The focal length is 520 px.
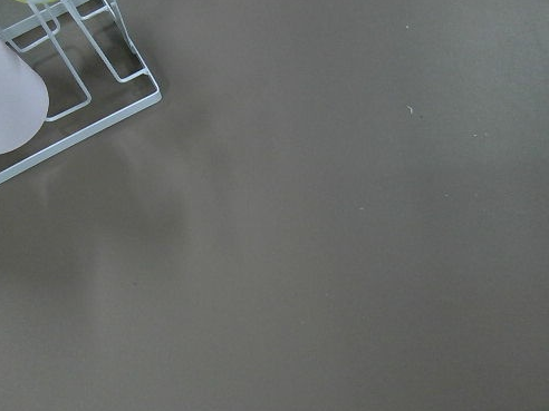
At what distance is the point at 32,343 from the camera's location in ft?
1.300

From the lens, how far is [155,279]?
41.7 cm

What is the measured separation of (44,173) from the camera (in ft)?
1.441

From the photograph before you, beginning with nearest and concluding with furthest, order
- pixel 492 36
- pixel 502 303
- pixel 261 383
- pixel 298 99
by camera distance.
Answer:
pixel 261 383 < pixel 502 303 < pixel 298 99 < pixel 492 36

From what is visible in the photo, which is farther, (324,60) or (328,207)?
(324,60)

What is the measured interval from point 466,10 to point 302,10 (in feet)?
0.516

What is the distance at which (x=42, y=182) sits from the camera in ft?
1.433

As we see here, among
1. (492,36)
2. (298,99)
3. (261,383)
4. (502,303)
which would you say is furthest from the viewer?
(492,36)

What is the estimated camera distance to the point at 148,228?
430 mm

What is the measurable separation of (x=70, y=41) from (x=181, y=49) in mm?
104

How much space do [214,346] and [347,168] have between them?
188mm

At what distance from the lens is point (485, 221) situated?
44.8 centimetres

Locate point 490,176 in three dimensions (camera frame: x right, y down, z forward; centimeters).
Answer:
(18.6, -2.5, 46.1)

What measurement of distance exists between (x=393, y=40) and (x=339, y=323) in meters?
0.269

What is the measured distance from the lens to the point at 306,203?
17.49 inches

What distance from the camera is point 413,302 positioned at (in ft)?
1.390

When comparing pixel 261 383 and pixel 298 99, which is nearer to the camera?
pixel 261 383

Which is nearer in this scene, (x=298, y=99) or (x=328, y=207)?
(x=328, y=207)

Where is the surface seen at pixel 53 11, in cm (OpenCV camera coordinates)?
(-20.7, -18.2, 48.0)

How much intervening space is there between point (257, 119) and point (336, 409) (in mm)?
251

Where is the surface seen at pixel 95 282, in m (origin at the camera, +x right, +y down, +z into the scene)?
(-0.146, 0.063, 0.414)

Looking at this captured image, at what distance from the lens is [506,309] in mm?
426

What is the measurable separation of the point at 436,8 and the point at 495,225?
0.218 metres
